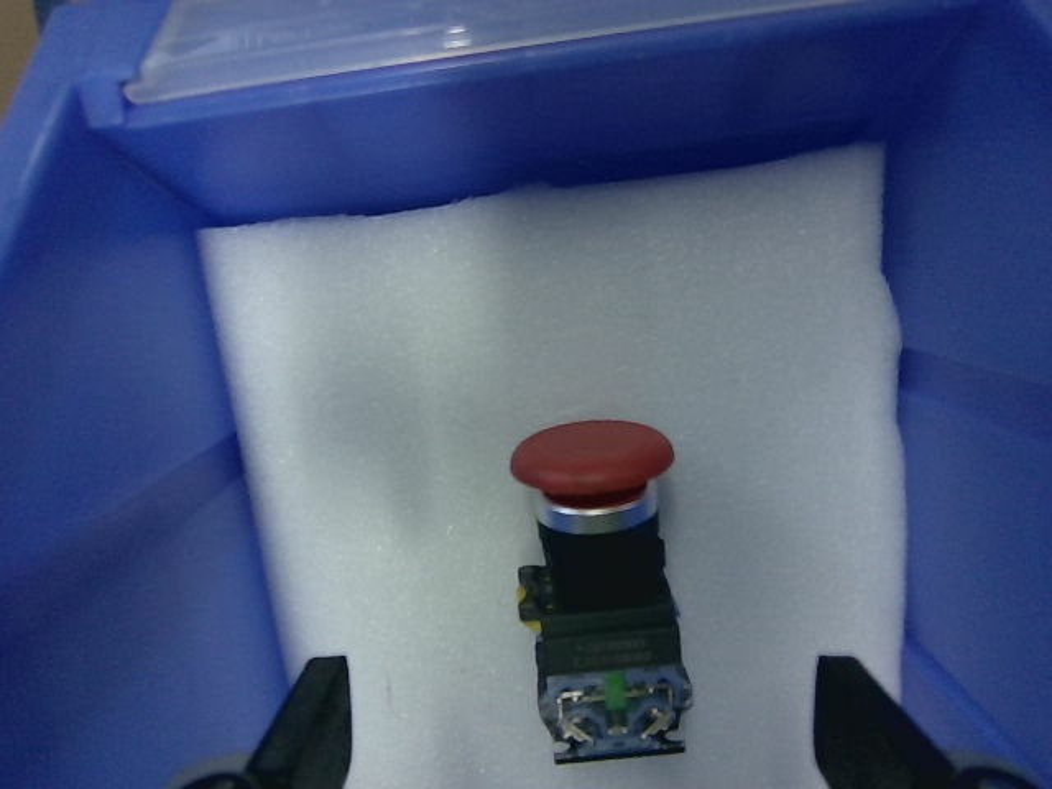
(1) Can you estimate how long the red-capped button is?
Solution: ~3.6 cm.
